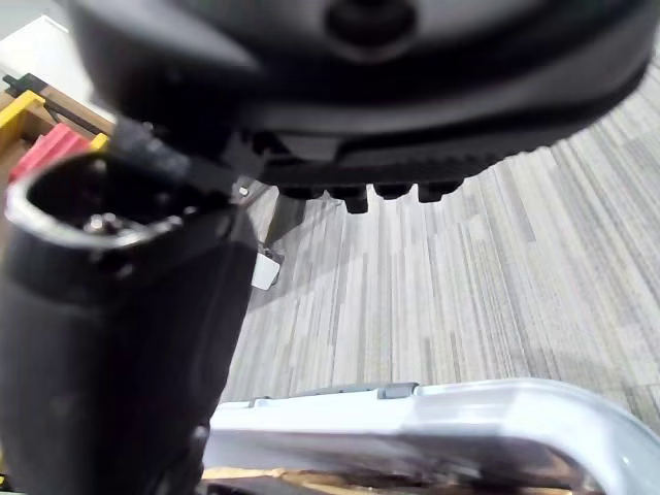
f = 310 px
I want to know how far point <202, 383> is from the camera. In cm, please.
6.6cm.
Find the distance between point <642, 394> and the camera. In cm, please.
49.1cm.
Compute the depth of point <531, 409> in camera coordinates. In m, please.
0.136m.
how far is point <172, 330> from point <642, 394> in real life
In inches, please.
28.0in.
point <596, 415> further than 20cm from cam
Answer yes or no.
No.
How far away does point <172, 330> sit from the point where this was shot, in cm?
5.4cm.
